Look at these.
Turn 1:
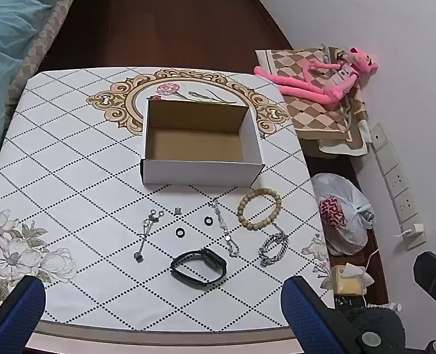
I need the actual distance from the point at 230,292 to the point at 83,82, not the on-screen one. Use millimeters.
484 mm.
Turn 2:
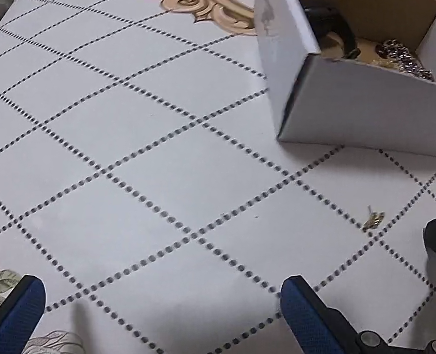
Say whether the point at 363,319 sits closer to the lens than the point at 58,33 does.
Yep.
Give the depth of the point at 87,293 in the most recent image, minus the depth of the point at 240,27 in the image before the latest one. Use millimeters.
-1476 mm.
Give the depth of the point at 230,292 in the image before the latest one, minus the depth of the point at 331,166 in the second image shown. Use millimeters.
221 mm.
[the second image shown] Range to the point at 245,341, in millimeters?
123 mm.
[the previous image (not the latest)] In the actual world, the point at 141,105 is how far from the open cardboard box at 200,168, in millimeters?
203 mm.
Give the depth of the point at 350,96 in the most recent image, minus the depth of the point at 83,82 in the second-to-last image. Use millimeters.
-401 mm.
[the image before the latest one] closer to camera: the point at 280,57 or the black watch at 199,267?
The black watch at 199,267.
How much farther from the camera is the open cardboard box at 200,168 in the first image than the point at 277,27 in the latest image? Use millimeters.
272 mm.
